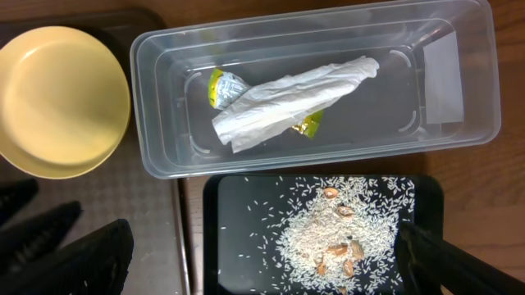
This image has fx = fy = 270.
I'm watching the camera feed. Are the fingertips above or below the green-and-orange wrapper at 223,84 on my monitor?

Below

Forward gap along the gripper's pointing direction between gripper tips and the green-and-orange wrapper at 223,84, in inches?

Around 9.4 inches

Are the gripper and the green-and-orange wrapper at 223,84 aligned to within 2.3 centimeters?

No

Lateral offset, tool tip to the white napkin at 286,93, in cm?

Right by 2.8 centimeters

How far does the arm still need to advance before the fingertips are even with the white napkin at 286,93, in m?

Around 0.222 meters

